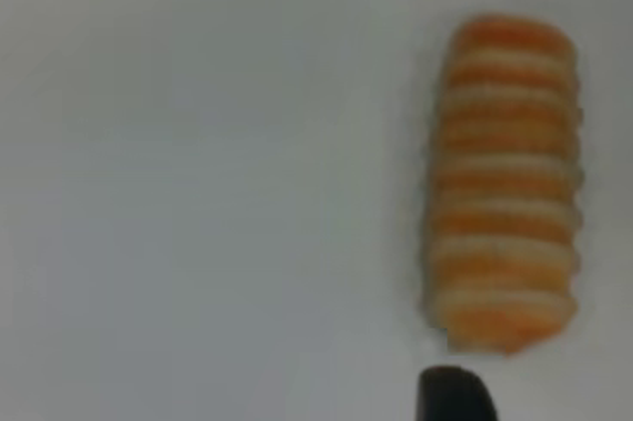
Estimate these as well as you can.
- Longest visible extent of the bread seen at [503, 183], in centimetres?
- I'd put the bread seen at [503, 183] at 14.9 centimetres.
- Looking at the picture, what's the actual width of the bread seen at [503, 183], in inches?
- 2.5 inches
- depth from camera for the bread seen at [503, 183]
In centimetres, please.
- I'd estimate 43.7 centimetres.
